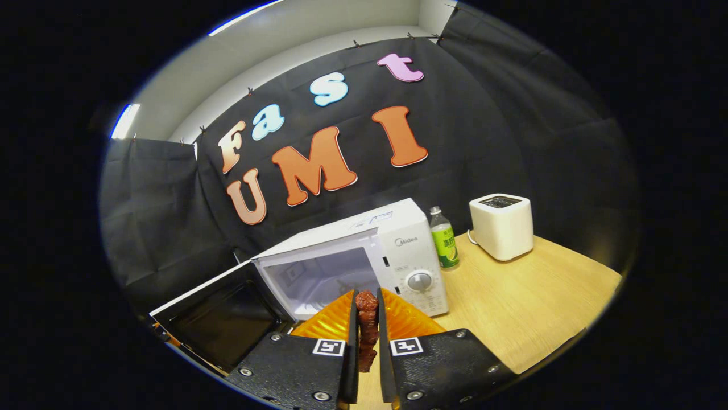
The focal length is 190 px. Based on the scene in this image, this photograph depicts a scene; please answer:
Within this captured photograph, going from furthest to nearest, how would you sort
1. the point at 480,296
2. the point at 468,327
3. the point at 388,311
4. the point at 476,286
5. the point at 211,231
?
the point at 211,231 > the point at 476,286 > the point at 480,296 > the point at 468,327 > the point at 388,311

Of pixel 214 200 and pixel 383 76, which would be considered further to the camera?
pixel 214 200

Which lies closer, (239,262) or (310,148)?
(310,148)

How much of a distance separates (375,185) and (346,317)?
643 millimetres

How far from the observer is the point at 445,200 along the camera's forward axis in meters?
0.673

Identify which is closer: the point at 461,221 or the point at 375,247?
the point at 375,247

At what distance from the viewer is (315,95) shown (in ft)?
2.184

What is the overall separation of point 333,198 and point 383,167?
9.88 inches

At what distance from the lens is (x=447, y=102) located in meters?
0.588

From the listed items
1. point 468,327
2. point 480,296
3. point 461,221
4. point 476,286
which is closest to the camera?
point 468,327

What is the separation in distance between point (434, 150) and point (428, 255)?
0.543 m

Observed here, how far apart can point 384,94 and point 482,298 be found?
867mm

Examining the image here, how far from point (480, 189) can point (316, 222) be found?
28.47 inches

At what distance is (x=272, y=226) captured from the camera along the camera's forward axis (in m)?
0.817

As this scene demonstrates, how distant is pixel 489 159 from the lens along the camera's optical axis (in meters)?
0.604

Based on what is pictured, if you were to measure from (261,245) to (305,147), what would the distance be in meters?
0.630

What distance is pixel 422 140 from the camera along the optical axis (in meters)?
0.645

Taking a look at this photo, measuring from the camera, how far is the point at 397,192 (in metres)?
0.698

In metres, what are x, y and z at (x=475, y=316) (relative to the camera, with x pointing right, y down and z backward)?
(0.215, 0.237, -0.242)

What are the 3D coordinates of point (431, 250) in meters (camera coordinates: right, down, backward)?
(0.104, 0.073, -0.263)

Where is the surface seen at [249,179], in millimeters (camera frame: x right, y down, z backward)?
(-602, -179, -790)

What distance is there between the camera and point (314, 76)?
2.125 ft

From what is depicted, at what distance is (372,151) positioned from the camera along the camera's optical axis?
682 millimetres
